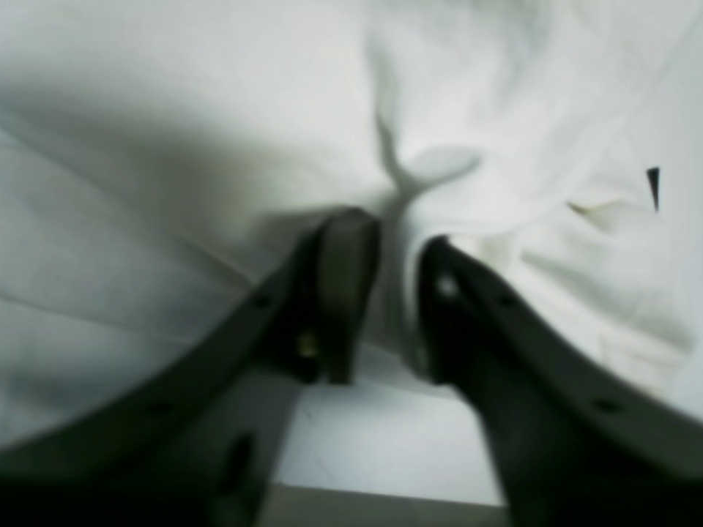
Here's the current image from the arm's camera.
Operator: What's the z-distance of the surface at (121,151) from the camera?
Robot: 12 cm
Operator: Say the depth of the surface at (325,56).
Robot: 12 cm
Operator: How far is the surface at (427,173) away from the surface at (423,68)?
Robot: 3 cm
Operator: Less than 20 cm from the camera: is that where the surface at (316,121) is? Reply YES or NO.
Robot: YES
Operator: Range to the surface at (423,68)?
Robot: 12 cm
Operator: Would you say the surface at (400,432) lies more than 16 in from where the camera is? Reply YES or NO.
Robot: NO
